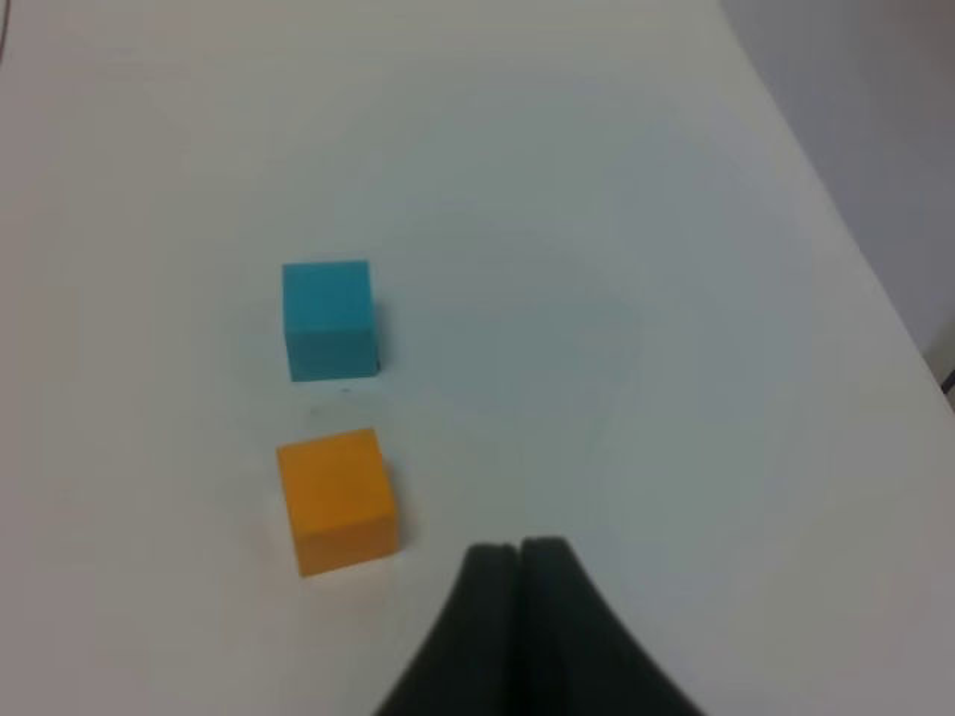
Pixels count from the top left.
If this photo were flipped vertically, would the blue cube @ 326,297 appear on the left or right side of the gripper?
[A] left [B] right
A
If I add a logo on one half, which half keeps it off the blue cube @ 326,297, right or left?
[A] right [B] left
A
